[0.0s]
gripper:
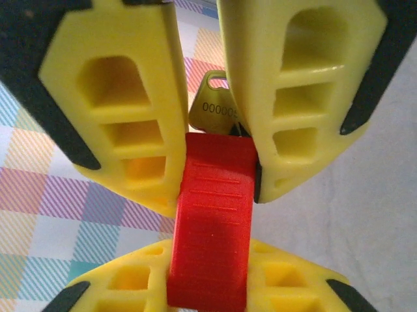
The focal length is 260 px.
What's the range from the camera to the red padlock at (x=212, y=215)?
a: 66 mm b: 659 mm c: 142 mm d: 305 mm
a: 66 mm
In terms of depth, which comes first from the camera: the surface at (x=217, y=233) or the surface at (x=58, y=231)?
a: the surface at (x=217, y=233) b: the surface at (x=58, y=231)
a: the surface at (x=217, y=233)
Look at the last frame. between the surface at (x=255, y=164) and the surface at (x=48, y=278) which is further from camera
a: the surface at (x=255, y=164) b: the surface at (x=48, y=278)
b: the surface at (x=48, y=278)
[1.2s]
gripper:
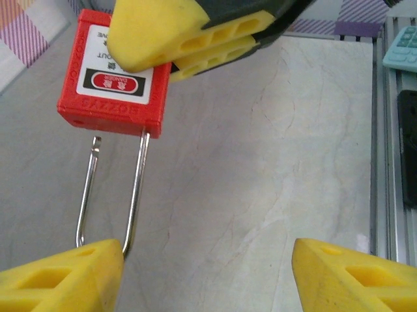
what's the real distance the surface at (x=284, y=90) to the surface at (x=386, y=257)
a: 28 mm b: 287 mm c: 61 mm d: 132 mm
b: 287 mm
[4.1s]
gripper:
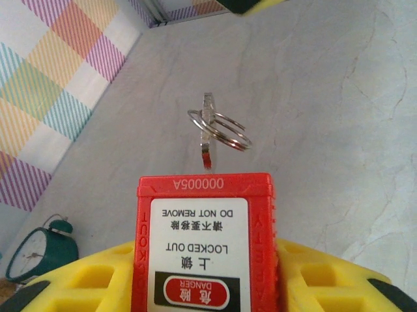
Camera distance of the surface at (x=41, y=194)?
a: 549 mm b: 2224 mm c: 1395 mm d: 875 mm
a: 549 mm
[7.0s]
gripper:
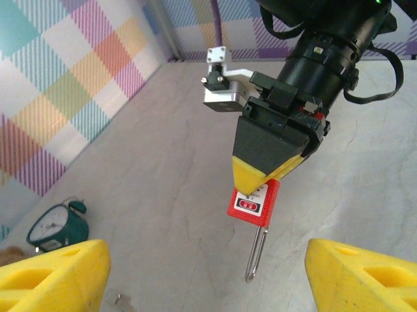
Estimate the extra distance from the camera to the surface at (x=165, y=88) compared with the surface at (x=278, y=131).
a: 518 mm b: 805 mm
a: 518 mm
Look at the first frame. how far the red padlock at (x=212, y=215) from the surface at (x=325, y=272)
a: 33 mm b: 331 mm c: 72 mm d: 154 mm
a: 33 mm
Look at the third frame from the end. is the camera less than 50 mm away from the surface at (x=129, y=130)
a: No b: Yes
a: No
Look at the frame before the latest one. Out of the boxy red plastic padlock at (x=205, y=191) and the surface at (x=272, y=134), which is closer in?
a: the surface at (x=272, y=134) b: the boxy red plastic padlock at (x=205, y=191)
b: the boxy red plastic padlock at (x=205, y=191)
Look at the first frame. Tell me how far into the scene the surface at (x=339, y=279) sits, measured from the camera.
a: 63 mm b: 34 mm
a: 63 mm
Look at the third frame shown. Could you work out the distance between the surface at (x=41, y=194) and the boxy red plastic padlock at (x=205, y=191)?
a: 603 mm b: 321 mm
a: 603 mm
